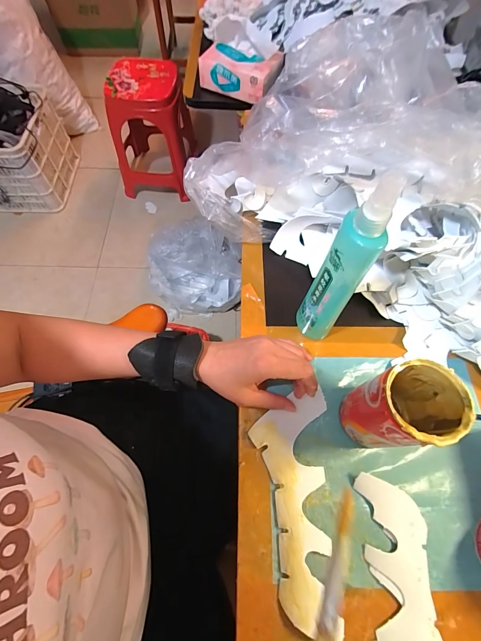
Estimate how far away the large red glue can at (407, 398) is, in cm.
28.4
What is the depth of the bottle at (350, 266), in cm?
28.5
